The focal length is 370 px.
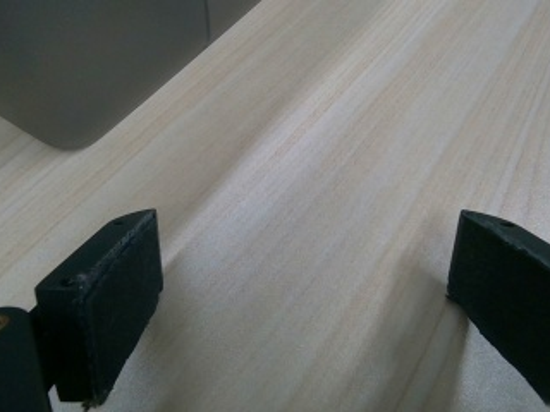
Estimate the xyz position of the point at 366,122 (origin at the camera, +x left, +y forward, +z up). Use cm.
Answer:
(-3.3, 13.2, 3.0)

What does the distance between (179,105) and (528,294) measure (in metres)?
0.12

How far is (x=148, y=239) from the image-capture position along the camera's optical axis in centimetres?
8.3

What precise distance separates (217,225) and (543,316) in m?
0.08

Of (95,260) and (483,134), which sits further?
(483,134)

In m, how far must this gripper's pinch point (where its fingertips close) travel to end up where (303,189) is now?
0.01

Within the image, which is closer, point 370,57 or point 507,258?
point 507,258

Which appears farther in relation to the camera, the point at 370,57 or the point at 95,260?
the point at 370,57

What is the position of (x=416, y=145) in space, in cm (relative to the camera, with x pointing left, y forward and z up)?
(-4.9, 12.8, 2.1)

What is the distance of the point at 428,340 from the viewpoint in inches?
3.85

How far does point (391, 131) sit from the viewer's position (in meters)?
0.13

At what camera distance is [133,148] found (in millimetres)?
126

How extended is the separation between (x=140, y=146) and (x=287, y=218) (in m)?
0.06

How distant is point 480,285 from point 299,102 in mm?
86

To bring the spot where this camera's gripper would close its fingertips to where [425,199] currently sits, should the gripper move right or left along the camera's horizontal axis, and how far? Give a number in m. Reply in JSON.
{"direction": "right", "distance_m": 0.038}

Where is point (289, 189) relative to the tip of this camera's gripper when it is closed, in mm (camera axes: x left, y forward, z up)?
(4, 5, 13)

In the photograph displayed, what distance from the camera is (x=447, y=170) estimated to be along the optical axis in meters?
0.12

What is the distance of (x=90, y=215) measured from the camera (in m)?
0.11

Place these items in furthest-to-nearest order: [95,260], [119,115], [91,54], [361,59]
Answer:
1. [361,59]
2. [119,115]
3. [91,54]
4. [95,260]

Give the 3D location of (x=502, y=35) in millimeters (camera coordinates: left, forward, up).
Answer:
(-95, 155, 72)

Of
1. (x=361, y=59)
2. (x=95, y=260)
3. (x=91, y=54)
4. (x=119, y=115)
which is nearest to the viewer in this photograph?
(x=95, y=260)

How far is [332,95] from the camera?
0.14 metres

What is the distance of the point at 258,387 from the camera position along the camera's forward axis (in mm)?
92

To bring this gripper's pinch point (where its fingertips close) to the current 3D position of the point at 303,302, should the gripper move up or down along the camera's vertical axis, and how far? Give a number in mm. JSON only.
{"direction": "down", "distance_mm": 19}

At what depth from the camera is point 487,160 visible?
125 millimetres

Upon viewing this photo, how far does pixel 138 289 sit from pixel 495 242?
73mm
